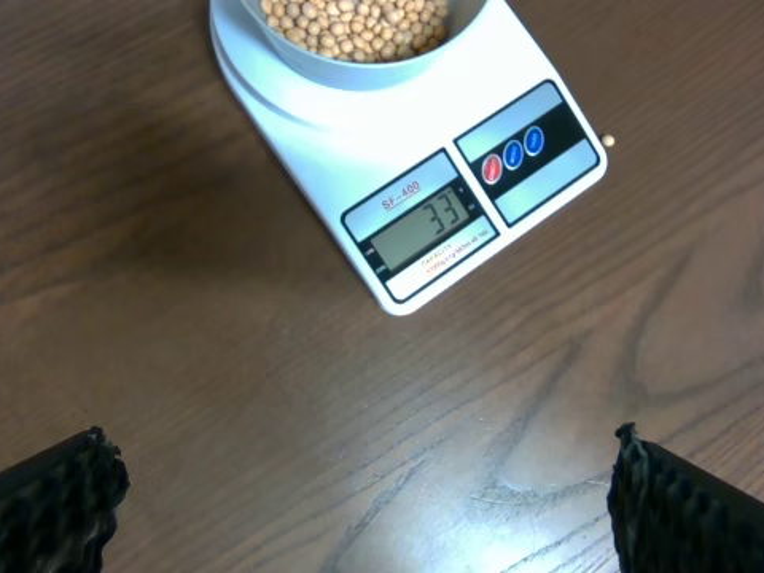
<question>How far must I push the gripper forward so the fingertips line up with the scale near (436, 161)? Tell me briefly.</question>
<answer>I'd say 201 millimetres.</answer>
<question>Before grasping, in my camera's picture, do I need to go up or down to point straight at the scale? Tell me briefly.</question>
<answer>Go up to aim at the scale.</answer>
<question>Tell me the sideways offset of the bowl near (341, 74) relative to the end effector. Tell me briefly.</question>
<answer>13 millimetres left, approximately.</answer>
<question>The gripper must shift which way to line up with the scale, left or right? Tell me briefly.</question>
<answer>Right, that's it.</answer>
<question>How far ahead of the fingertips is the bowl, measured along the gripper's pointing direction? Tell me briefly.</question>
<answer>The bowl: 164 millimetres.</answer>
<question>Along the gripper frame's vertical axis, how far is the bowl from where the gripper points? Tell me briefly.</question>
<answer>57 millimetres up.</answer>
